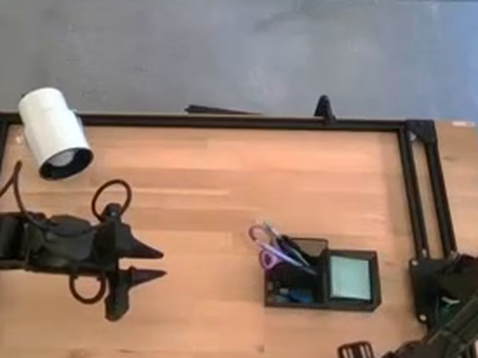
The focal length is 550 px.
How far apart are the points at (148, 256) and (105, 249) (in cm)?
12.1
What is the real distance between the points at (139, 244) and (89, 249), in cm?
9.3
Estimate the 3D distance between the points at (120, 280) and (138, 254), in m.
0.086
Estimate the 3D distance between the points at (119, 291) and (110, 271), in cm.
4.5
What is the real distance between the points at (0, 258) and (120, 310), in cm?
18.1
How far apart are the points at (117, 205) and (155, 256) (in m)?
0.103
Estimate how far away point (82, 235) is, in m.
0.738
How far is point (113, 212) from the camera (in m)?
0.811
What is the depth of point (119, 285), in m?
0.801
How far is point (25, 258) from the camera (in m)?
0.755
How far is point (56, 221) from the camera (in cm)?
73.0
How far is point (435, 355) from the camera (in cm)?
69.3
